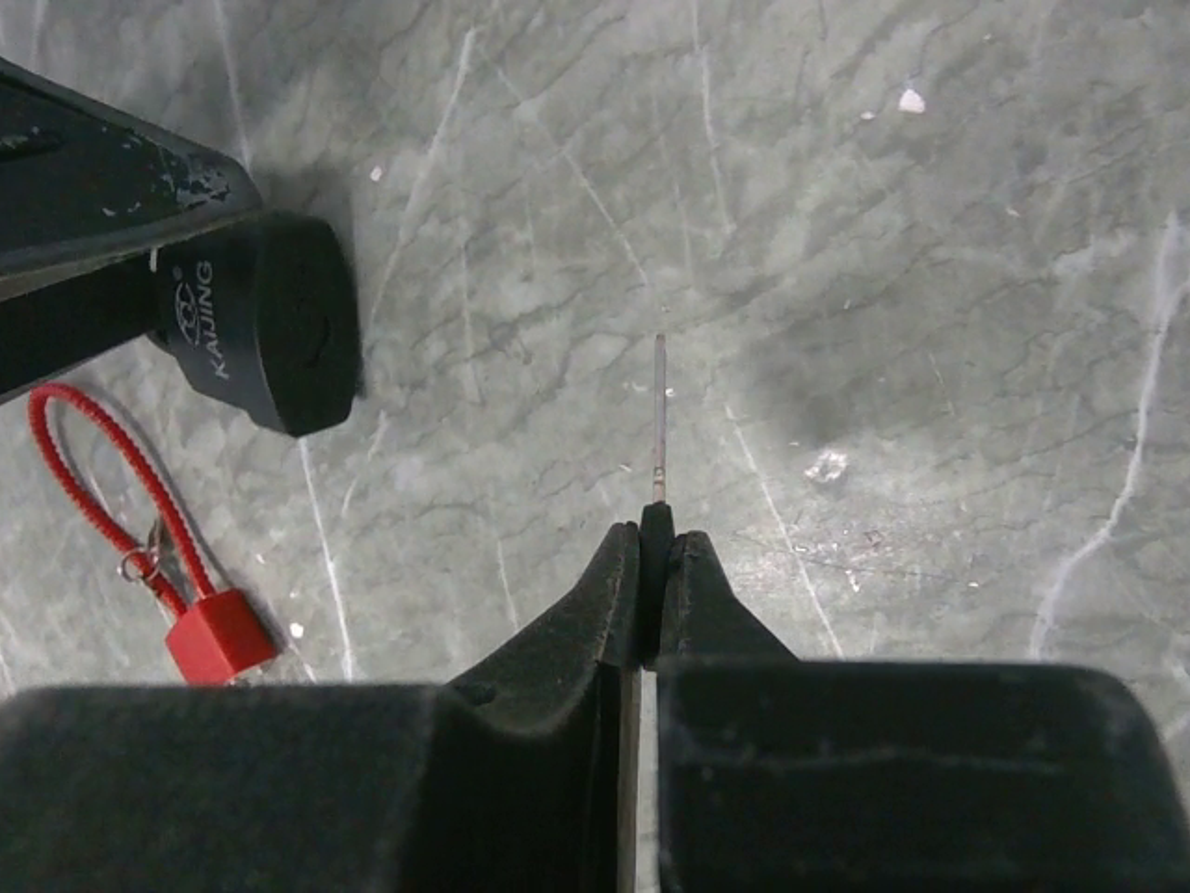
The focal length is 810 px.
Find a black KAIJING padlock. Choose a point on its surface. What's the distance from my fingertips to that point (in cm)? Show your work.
Where the fingertips would meet: pixel (667, 544), depth ≈ 14.9 cm
Black KAIJING padlock: pixel (259, 339), depth ≈ 20.3 cm
Ahead = object depth − fingertip depth = 20.3 − 14.9 = 5.4 cm
Right of the fingertips ≈ -10.5 cm
Down from the fingertips ≈ -4.5 cm
Distance = √(ahead² + right² + down²) = √(5.4² + (-10.5)² + (-4.5)²) = 12.6 cm
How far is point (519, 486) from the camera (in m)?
0.22
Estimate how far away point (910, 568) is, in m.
0.17
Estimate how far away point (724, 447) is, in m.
0.19
